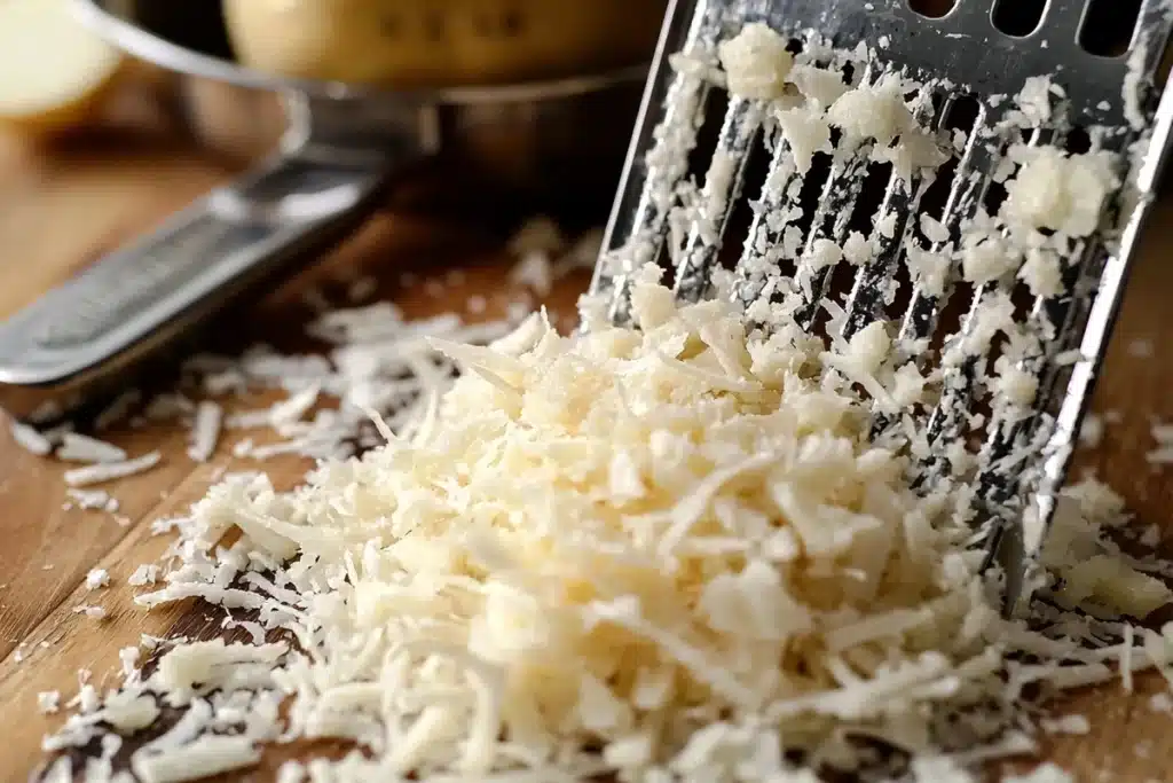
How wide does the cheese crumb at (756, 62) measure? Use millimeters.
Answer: Something like 10 millimeters.
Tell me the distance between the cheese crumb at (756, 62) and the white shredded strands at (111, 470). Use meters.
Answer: That's roughly 0.106 meters.
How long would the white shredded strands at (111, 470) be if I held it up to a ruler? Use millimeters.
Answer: Somewhere around 14 millimeters.
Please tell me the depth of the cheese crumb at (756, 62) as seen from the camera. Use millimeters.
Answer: Close to 240 millimeters.
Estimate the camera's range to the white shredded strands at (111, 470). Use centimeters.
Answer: Maybe 25.9 centimeters.
